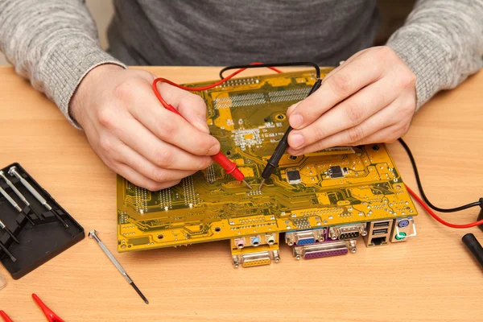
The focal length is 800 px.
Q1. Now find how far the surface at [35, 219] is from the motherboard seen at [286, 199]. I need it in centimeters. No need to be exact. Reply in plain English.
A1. approx 21 centimeters

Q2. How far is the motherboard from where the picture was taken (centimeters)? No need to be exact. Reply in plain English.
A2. The camera is 67 centimeters from the motherboard.

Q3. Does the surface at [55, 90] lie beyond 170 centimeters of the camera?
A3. no

